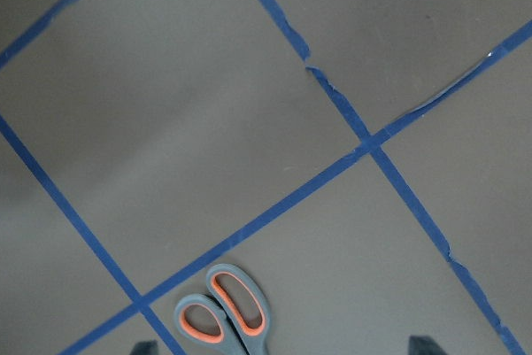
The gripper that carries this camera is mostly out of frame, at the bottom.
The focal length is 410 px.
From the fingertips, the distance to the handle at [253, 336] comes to 0.197 meters.
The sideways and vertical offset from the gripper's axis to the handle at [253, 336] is 0.011 meters to the left and 0.077 meters down.
